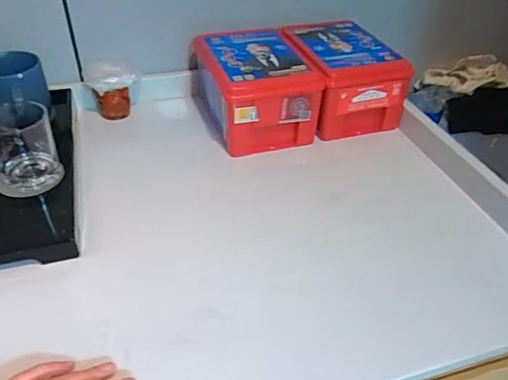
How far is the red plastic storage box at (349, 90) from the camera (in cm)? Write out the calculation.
Edge pixels: (280, 28), (397, 126)
Actual span: about 26.1 cm
Span in pixels = sqrt((397 - 280)^2 + (126 - 28)^2) = 153 px
Focal length: about 460 px
Depth = focal length * actual span / span in pixels = 460 * 26.1 / 153 = 78.5 cm
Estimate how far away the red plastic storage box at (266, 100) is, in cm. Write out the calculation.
Edge pixels: (196, 90), (323, 90)
Actual span: about 20.1 cm
Span in pixels = 323 - 196 = 127 px
Depth = focal length * actual span / span in pixels = 460 * 20.1 / 127 = 72.8 cm
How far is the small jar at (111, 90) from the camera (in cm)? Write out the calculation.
Edge pixels: (111, 60), (111, 120)
Actual span: about 9.4 cm
Span in pixels = 120 - 60 = 60 px
Depth = focal length * actual span / span in pixels = 460 * 9.4 / 60 = 72.1 cm
